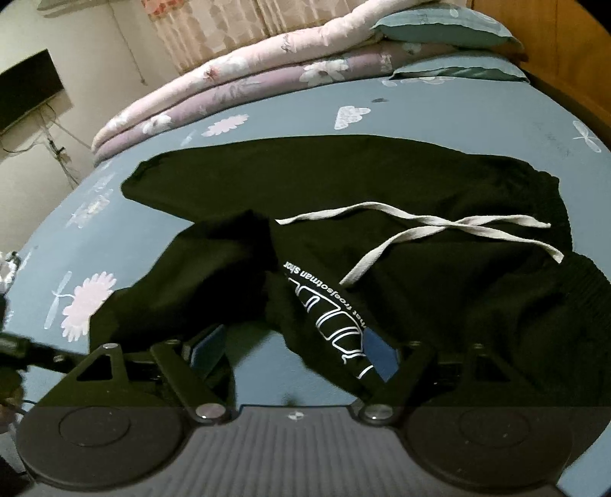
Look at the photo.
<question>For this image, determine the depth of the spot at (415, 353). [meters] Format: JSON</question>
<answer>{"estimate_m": 0.081}</answer>
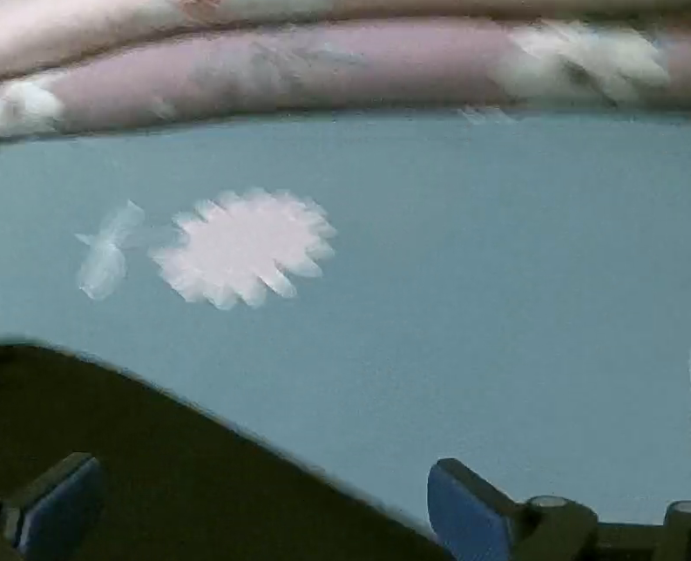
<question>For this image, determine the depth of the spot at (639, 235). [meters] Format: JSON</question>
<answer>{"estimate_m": 0.428}</answer>
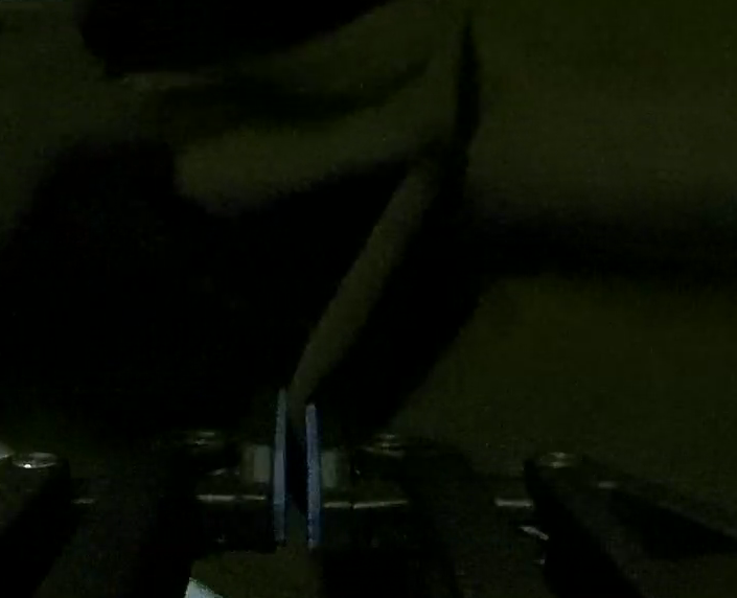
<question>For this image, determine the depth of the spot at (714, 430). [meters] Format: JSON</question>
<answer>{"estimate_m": 0.167}</answer>
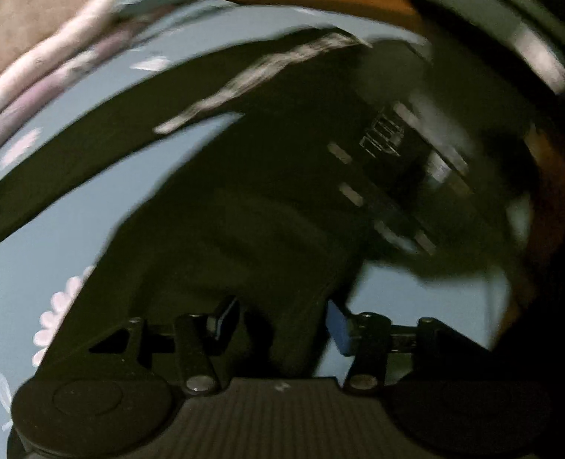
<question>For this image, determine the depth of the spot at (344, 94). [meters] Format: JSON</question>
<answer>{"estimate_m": 0.323}</answer>
